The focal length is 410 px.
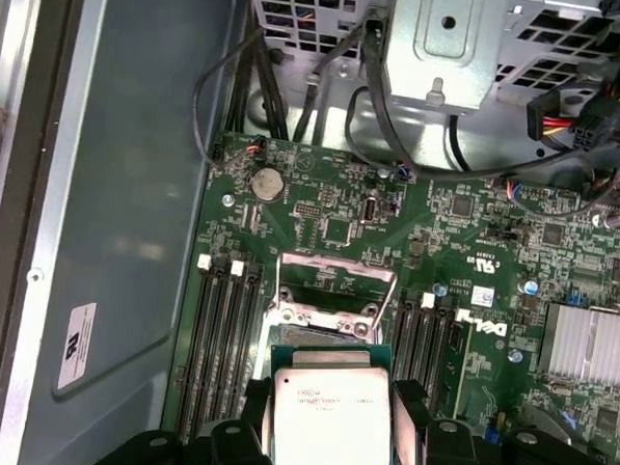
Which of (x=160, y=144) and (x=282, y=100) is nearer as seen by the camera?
(x=160, y=144)

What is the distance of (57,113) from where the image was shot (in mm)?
116

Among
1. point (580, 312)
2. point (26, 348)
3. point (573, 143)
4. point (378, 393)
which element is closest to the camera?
point (26, 348)

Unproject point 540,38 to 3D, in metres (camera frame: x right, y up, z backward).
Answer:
(0.118, 0.099, -0.208)

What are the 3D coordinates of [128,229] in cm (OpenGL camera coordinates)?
(-8.0, 0.1, -17.9)

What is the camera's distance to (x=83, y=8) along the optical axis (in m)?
0.116

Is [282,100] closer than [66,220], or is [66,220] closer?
[66,220]

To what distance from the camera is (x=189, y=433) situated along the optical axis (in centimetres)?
25.7

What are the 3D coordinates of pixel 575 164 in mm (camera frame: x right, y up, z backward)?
(174, 45, -268)

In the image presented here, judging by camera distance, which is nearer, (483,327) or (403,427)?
(403,427)

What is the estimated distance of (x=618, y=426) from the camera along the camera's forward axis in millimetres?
249

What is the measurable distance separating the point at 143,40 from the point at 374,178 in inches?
5.95

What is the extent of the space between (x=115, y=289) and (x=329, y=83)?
0.188 meters

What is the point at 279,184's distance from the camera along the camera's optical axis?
0.257 meters

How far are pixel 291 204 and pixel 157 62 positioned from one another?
0.115 meters

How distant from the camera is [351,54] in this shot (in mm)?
267

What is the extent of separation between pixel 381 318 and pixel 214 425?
16.2cm

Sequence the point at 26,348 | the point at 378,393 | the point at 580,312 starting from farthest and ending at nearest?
the point at 580,312
the point at 378,393
the point at 26,348

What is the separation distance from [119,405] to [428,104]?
21.2 centimetres

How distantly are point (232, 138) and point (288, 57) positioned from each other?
0.071 meters

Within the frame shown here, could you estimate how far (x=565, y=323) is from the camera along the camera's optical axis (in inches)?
9.62

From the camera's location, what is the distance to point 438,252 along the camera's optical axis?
0.844 ft

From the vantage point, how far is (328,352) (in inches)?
5.96
